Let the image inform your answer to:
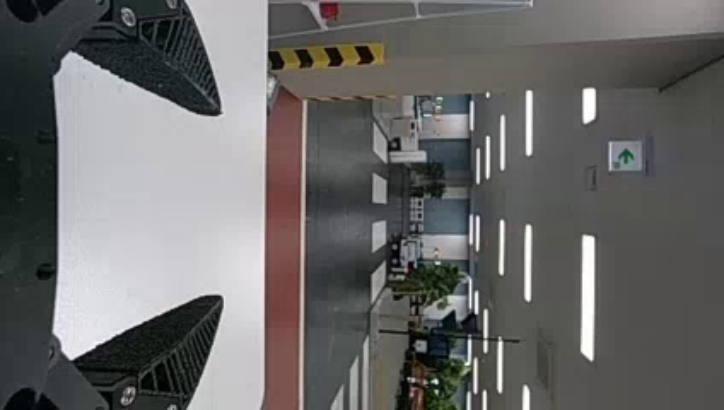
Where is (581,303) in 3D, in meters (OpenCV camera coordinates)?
(2.363, 1.103, 4.067)

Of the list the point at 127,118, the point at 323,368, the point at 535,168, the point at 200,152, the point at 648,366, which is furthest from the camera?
the point at 535,168

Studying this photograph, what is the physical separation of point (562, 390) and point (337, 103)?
4463 mm

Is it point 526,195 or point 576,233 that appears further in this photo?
point 526,195

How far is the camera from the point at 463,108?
1147.1cm

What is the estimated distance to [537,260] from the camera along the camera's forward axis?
5820mm

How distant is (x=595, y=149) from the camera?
147.48 inches

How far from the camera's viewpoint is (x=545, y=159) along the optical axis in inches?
214.80

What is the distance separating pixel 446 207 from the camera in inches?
464.67

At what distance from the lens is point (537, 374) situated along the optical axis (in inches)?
221.90

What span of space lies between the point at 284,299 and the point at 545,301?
419.3cm

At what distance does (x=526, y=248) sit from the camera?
6.342 meters

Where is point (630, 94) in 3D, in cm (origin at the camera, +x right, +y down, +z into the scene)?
(218.9, -90.3, 305.2)

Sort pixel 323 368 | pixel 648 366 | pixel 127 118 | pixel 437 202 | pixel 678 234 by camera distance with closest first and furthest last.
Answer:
pixel 127 118 < pixel 678 234 < pixel 648 366 < pixel 323 368 < pixel 437 202

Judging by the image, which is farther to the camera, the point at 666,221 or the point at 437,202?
the point at 437,202

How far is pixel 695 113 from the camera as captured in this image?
2289 mm

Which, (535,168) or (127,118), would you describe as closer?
(127,118)

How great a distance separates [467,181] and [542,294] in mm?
6383

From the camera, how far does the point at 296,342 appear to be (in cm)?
306.4

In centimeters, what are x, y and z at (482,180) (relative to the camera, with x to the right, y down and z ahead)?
(345.5, -69.9, 1115.5)

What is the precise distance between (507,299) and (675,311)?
5.760 metres

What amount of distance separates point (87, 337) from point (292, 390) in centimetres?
302.1

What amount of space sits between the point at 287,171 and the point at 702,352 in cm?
297.0
